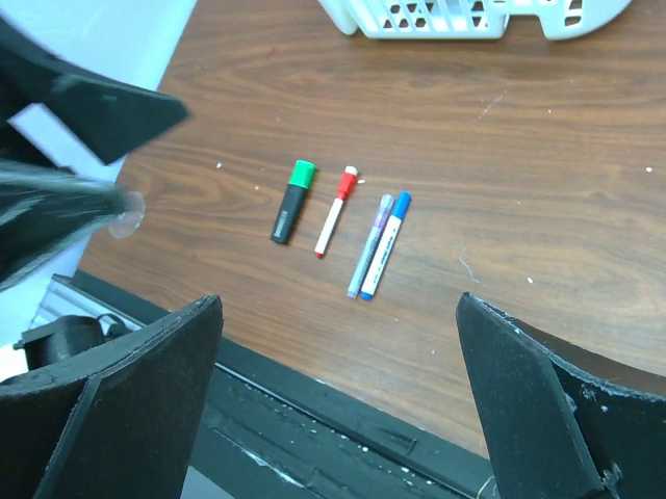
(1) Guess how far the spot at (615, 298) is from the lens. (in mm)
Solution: 339 mm
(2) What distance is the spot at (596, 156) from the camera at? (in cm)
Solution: 37.6 cm
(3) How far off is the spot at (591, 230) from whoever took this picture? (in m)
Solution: 0.361 m
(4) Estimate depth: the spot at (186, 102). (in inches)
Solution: 26.3 in
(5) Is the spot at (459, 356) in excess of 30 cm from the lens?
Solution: Yes
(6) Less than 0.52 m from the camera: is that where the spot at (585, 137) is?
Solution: Yes
